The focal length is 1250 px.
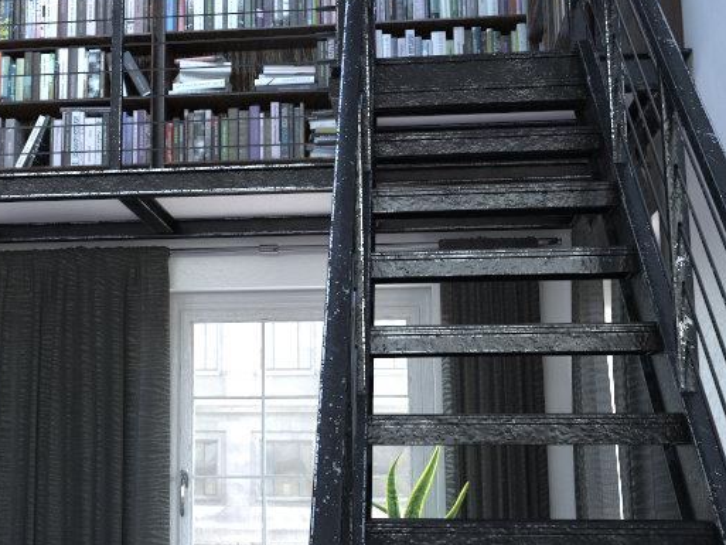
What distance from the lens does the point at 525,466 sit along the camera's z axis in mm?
5168

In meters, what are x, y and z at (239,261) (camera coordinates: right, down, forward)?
(-0.54, -0.05, 5.47)

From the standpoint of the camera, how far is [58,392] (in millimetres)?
5298

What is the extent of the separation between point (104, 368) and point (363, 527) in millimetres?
3544

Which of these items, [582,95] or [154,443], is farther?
[154,443]

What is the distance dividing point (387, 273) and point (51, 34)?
3.26m

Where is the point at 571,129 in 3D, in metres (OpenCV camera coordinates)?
(0.49, -0.34, 3.03)

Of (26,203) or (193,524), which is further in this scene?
(193,524)

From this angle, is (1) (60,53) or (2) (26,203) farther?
(1) (60,53)

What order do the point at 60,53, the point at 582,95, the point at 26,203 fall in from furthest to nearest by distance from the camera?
1. the point at 60,53
2. the point at 26,203
3. the point at 582,95

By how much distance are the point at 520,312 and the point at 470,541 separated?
333 cm

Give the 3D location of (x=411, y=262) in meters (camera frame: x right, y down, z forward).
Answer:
(0.10, -0.02, 2.64)

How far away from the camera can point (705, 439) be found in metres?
2.10

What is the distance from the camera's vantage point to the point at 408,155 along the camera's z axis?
3.06m

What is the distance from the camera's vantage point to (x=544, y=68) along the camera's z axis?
3363 millimetres

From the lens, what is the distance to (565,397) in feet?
17.5

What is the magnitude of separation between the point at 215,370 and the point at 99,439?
603 mm

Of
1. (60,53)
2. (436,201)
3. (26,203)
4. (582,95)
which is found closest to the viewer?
(436,201)

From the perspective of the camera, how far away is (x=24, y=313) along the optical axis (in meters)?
5.39

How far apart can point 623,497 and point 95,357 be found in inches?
94.7

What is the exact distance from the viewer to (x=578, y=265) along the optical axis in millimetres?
2630

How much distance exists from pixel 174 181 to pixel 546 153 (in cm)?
184

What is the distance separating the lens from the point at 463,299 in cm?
528
